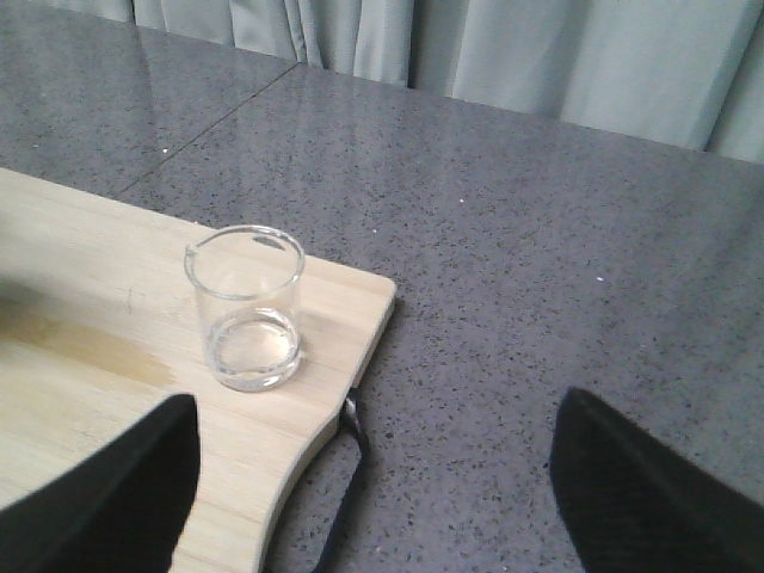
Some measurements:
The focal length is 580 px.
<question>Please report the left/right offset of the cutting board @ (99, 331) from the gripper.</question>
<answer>left by 13.7 cm</answer>
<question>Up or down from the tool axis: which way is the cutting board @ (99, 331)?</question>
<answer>down</answer>
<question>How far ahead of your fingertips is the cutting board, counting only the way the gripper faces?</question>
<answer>about 16.1 cm</answer>
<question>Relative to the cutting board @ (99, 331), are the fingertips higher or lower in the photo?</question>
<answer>lower</answer>
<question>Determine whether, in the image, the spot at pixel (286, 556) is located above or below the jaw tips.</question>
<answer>below</answer>
